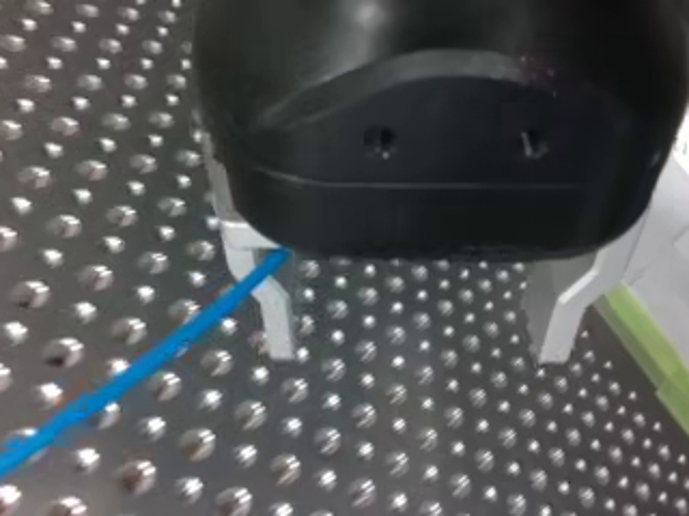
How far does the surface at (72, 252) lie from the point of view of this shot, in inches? 9.9 inches.
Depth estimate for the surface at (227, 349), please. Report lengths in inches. 10.6 inches.
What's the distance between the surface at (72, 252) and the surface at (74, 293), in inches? 0.7 inches.
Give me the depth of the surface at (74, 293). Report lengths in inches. 9.6 inches.
